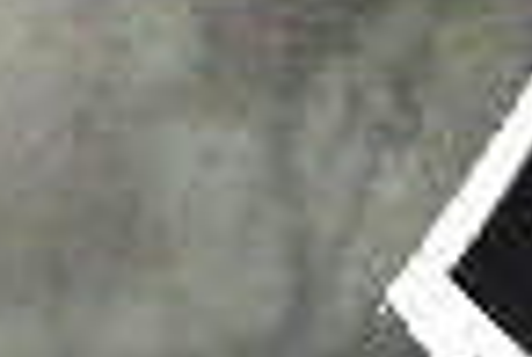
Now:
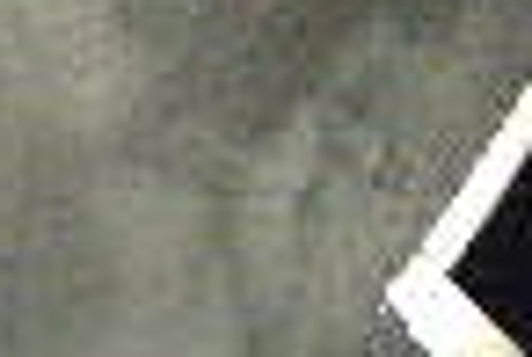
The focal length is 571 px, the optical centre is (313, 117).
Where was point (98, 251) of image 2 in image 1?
[131, 190]
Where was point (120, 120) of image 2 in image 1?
[157, 64]
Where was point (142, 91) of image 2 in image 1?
[177, 37]
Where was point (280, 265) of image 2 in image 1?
[307, 214]
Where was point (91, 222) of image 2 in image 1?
[126, 161]
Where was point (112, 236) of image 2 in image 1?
[146, 176]
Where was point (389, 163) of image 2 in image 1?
[413, 116]
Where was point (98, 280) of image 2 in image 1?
[130, 218]
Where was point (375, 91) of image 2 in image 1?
[400, 44]
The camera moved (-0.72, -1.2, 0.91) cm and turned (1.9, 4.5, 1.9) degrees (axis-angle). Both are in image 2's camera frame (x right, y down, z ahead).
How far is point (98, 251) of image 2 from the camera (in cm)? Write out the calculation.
Match in image 1: (131, 190)
Lens distortion: too large to triangulate
Estimated depth ≈ 20.9 cm
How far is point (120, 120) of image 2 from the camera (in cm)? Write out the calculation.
Match in image 1: (157, 64)
Lens distortion: too large to triangulate
Estimated depth ≈ 20.1 cm
